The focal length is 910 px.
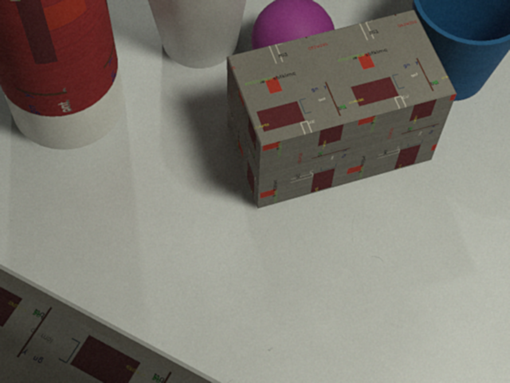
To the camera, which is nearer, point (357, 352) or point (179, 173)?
point (357, 352)

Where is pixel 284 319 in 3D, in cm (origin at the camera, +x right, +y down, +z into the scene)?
(1.8, 7.7, 54.8)

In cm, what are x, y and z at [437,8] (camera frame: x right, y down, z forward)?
(12.4, -12.4, 61.9)

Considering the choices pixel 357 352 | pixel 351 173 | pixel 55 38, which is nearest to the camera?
pixel 55 38

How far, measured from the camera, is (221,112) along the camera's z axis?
24.29 inches

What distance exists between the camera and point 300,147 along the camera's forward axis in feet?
1.738

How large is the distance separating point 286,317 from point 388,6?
0.822ft

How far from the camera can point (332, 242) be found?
22.55 inches

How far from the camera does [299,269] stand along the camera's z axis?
22.20 inches

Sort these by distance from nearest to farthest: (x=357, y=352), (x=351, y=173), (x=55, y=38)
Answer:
(x=55, y=38)
(x=357, y=352)
(x=351, y=173)

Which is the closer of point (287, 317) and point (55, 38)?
point (55, 38)

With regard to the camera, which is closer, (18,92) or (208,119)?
(18,92)

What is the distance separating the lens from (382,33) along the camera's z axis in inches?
21.73

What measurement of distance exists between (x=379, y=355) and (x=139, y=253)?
0.159 meters

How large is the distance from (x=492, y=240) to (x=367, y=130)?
114mm

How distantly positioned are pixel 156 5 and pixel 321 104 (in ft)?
0.429

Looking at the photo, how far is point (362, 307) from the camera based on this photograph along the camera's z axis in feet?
1.814

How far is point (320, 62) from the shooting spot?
0.541 metres

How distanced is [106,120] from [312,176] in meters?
0.141

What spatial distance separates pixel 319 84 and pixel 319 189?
0.081m

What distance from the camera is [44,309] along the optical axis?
1.468 m

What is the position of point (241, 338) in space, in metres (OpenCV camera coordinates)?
(-0.008, 0.087, 0.542)

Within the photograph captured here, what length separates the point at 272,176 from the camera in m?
0.550
